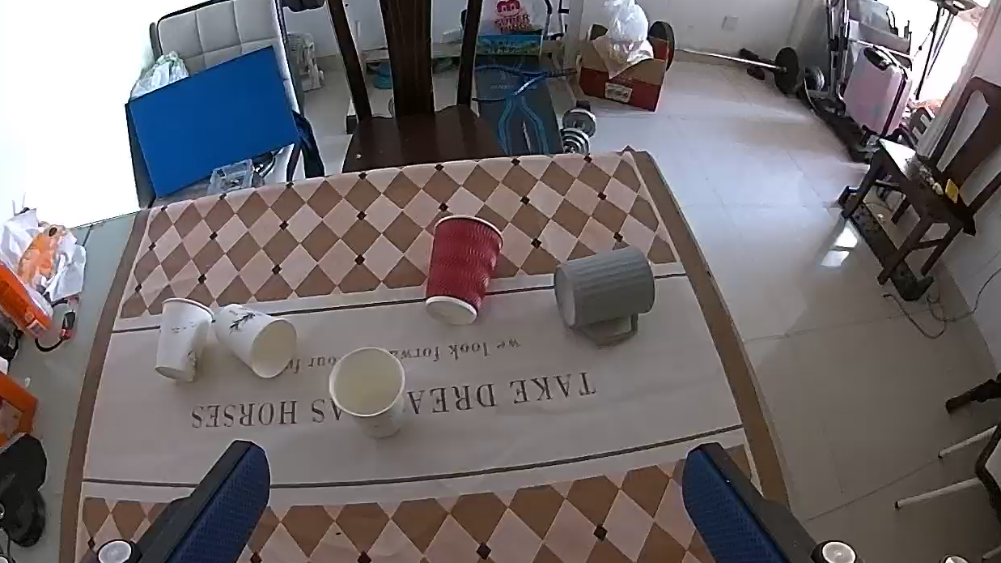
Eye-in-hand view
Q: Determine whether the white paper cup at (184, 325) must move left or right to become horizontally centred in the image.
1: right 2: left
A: 1
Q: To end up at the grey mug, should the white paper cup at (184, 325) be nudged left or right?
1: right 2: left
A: 1
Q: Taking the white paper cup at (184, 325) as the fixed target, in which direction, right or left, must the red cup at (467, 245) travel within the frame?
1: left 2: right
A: 1
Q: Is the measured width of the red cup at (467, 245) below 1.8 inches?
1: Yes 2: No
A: 2
